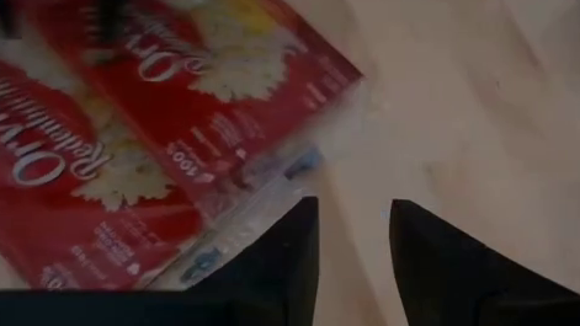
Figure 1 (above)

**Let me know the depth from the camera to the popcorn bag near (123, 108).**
168mm

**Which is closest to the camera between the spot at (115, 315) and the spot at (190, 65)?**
The spot at (115, 315)

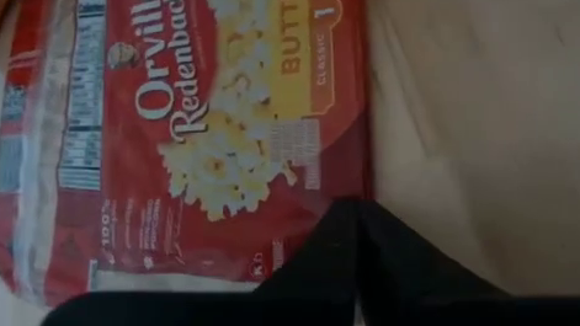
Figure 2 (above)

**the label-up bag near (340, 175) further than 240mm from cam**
No

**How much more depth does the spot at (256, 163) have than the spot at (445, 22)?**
20mm

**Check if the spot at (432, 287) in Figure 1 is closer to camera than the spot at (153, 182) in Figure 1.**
Yes

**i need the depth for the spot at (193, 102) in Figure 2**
140mm

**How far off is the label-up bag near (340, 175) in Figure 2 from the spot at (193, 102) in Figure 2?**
60mm

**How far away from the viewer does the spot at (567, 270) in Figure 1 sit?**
179mm

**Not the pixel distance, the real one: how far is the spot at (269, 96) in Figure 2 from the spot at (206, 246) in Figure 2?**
53mm

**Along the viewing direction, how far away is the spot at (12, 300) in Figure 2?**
219mm

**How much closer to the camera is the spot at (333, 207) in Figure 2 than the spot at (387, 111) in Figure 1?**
100mm

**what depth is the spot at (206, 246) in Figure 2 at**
133mm

